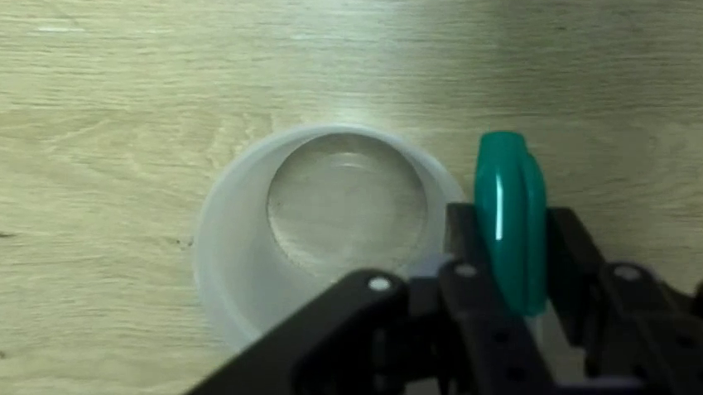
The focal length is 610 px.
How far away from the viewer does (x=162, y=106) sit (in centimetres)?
32.3

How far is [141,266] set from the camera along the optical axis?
347mm

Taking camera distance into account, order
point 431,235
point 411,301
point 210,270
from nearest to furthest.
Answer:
point 411,301, point 210,270, point 431,235

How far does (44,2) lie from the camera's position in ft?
1.022

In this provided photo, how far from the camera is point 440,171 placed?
31.1cm

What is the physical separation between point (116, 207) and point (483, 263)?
0.855ft

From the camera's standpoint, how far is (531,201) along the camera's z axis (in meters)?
0.156

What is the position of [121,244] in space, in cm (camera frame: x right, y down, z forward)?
(-12.6, 2.6, 34.4)

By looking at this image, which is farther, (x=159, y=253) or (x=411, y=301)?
(x=159, y=253)

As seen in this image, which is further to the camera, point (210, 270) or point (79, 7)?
point (79, 7)

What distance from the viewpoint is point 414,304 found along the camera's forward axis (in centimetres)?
12.3

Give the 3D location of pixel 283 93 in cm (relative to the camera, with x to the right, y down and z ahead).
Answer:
(-3.5, -5.4, 31.6)

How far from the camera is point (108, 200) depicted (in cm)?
33.8

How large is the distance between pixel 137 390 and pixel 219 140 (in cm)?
15.9

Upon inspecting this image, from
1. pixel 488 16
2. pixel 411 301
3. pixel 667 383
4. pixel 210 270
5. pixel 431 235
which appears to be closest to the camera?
pixel 667 383

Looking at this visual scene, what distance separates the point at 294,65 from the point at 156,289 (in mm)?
149

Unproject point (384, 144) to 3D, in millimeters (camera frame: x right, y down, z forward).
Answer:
(18, -28, 319)

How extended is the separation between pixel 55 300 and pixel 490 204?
0.290 metres

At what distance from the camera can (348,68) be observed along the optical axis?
310 mm

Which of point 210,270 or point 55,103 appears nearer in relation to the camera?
point 210,270

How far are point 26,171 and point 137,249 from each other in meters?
0.071

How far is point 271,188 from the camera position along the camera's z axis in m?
0.325

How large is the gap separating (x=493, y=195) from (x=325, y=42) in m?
0.177
